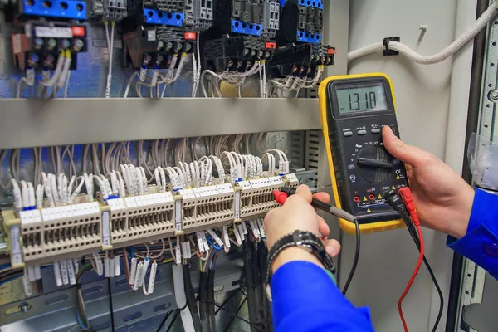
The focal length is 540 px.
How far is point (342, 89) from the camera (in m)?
0.69
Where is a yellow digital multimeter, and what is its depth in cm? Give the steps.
Pixel: (360, 148)
Edge pixels: (352, 75), (372, 231)
Size in the image = sqrt((372 - 352)^2 + (231 - 75)^2) = 157 px
Physical size ≈ 19.7 cm
Depth = focal length * physical size / size in the image = 540 * 19.7 / 157 = 67.8 cm
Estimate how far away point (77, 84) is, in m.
0.64
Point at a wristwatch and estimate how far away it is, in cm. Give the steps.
Pixel: (302, 243)
Edge pixels: (266, 265), (323, 243)
Size in the image = sqrt((323 - 266)^2 + (265 - 243)^2) = 61 px
Physical size ≈ 6.1 cm
Depth = focal length * physical size / size in the image = 540 * 6.1 / 61 = 54.0 cm
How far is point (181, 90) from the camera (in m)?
0.72
